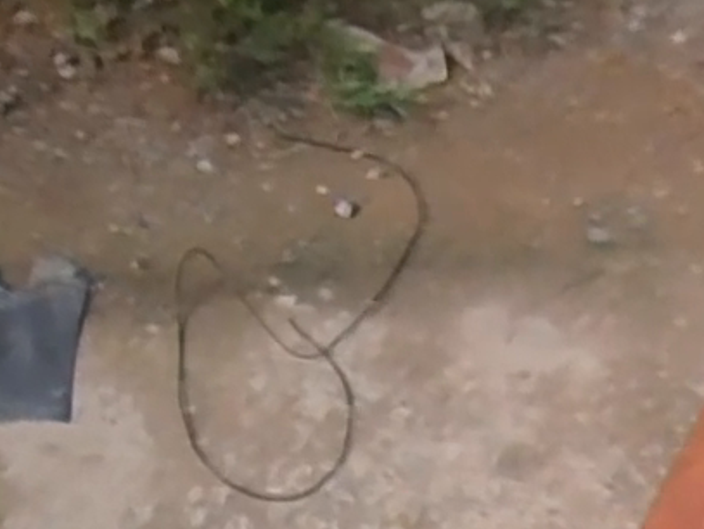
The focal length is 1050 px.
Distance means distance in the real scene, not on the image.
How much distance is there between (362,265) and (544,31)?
2.077ft

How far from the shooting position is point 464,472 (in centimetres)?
147.6

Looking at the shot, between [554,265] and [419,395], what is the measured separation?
13.46 inches

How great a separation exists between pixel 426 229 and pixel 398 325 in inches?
8.46

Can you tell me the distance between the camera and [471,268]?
166.3 cm

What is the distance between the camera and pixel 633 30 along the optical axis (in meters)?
2.066

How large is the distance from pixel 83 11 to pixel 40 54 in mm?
111

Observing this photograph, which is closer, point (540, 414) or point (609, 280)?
point (540, 414)

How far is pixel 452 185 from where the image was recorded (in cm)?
181.2

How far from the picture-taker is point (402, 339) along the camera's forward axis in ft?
5.270

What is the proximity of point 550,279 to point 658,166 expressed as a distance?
331 mm

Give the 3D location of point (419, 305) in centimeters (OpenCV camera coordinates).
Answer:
(10.6, 6.4, 163.3)

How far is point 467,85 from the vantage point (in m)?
1.921

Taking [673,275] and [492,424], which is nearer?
[492,424]

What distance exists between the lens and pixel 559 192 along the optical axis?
180.6 cm

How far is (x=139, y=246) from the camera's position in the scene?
1.701 m

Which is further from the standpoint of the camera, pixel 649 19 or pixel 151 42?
pixel 649 19

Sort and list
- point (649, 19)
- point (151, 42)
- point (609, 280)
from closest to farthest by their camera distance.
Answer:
point (609, 280)
point (151, 42)
point (649, 19)

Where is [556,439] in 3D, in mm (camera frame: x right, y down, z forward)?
(296, 255, 1512)

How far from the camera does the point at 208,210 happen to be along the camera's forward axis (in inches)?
68.71

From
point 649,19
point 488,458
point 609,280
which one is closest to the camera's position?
point 488,458

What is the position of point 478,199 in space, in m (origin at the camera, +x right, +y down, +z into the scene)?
(0.217, -0.111, 1.792)

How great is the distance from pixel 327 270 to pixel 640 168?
59.7 cm
